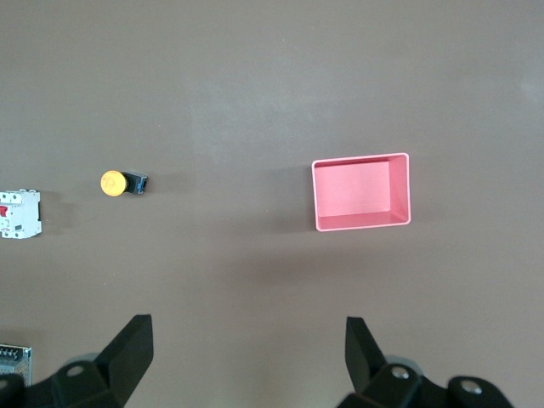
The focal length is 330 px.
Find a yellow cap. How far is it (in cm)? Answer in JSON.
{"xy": [114, 182], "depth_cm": 49.3}
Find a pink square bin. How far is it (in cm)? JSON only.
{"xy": [361, 191], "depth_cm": 55.9}
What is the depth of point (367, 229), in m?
0.570
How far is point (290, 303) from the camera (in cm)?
59.4
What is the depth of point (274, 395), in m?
0.621
